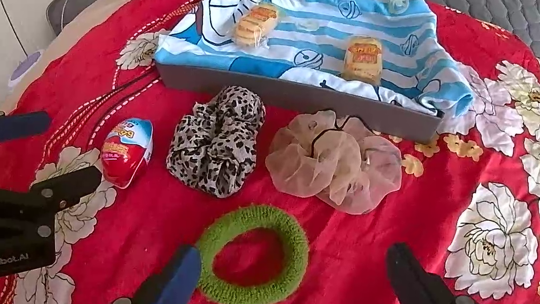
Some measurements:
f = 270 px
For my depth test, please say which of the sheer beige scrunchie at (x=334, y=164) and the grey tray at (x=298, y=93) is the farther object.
the grey tray
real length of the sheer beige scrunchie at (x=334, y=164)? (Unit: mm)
108 mm
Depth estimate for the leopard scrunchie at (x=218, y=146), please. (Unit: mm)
209 mm
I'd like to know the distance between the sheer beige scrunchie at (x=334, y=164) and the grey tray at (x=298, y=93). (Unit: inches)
4 in
